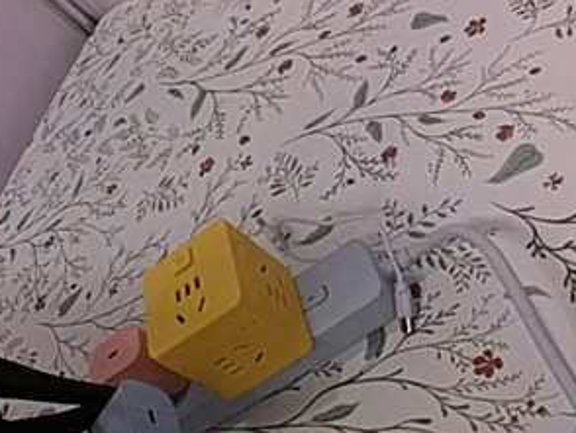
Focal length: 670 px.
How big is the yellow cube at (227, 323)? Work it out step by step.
Real span ≈ 7.9 cm
Opposite edges: (175, 253), (267, 377)
Span in pixels = sqrt((267 - 175)^2 + (377 - 253)^2) = 154 px
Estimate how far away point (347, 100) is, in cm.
46.3
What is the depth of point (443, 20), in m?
0.44
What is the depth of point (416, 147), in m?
0.40
